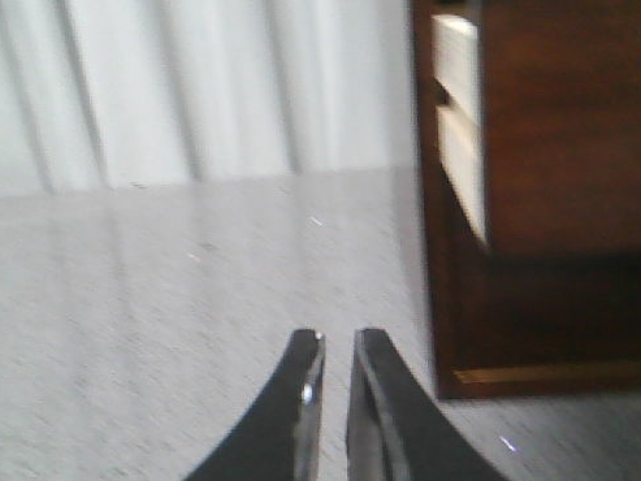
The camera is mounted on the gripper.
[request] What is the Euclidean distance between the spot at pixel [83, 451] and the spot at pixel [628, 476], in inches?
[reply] 9.5
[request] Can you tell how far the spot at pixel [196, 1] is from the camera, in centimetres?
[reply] 74.3
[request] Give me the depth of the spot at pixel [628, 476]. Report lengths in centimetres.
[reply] 26.3
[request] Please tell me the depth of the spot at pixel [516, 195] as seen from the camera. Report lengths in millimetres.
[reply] 178
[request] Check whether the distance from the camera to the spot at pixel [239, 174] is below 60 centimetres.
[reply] nope
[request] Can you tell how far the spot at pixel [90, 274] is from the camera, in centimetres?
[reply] 54.1
